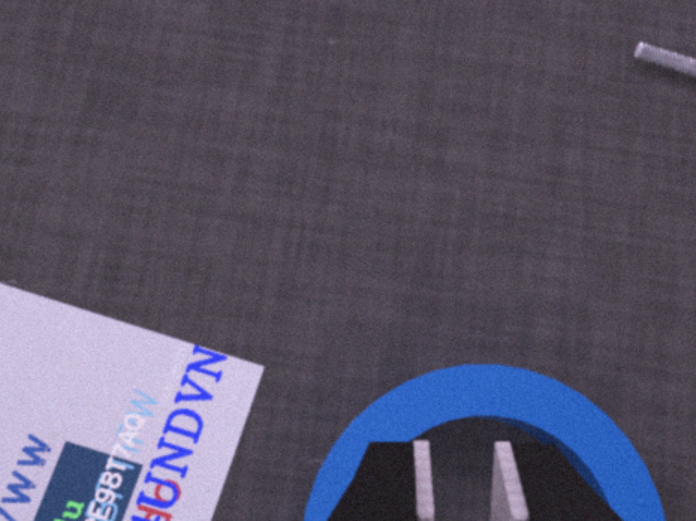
sideways offset the roll of tape near (x=517, y=403) vs gripper
Report lengths in centimeters. Count right as positive. 2.7
Is the bolt near (x=683, y=63) located on the left relative to the gripper in this image? no
Please estimate how far the roll of tape near (x=517, y=403) lies ahead of the gripper tips along its pointing axis. Report lengths in centimeters. 11.2
State the up/down offset of the bolt near (x=683, y=63) from the gripper's pointing line in the gripper frame. Report lengths in centimeters. Count up as positive. 4.3
In this image, how far are the gripper's fingertips from the spot at pixel (x=482, y=336)? Report lengths in centimeters. 15.1
